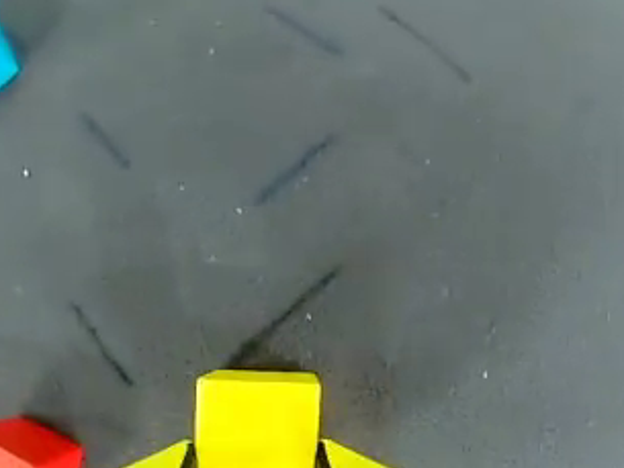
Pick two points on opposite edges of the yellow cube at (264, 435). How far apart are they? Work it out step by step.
True size ~ 2.9 cm
Edge pixels: (194, 431), (317, 438)
Apparent size = sqrt((317 - 194)**2 + (438 - 431)**2) = 123 px
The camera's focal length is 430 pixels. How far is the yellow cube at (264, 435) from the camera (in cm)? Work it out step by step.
Depth = focal length * true size / apparent size = 430 * 2.9 / 123 = 10.1 cm
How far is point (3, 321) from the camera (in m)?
0.141
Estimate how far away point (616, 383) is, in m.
0.122
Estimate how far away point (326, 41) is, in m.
0.142
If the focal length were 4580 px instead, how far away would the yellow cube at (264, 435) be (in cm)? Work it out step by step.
Depth = focal length * true size / apparent size = 4580 * 2.9 / 123 = 108.0 cm
